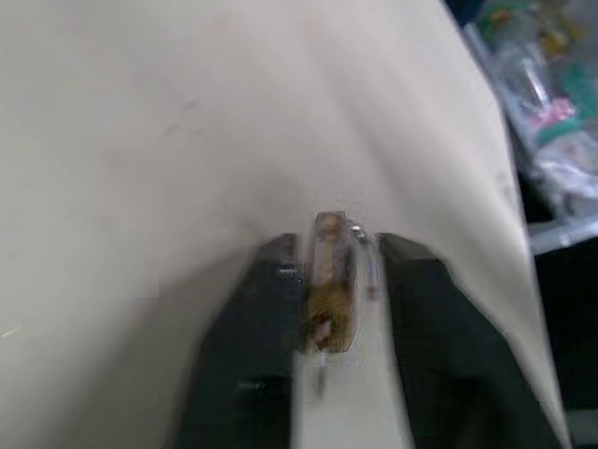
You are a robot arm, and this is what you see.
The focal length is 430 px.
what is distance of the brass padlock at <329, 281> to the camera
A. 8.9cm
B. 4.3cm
A
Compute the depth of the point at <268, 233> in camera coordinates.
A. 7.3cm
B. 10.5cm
B
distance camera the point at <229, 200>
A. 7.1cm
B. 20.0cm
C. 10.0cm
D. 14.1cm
C
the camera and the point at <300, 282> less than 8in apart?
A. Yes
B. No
A
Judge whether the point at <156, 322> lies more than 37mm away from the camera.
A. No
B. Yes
B
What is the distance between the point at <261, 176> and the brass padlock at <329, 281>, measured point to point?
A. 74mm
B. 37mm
B
